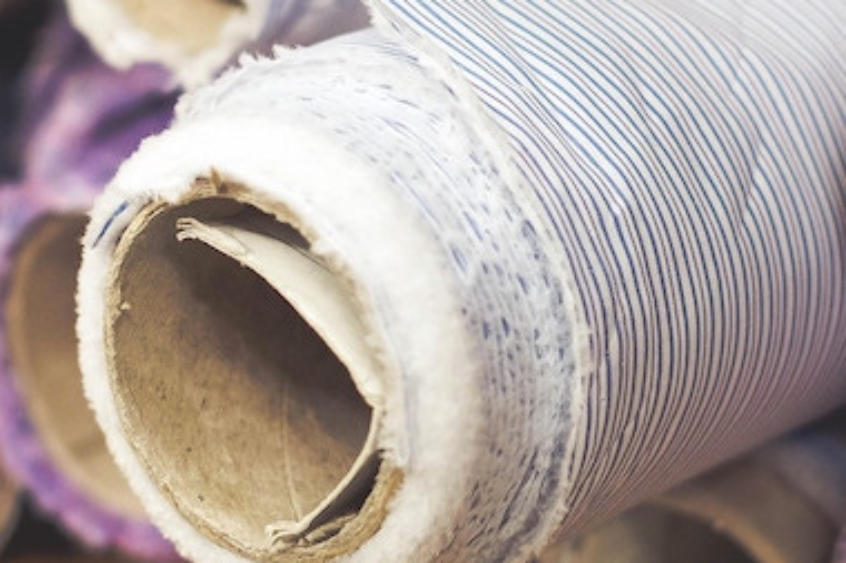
Q1. Compute the depth of the cardboard tube core at (246, 379) in camera coordinates.
A1. 17.1 inches.

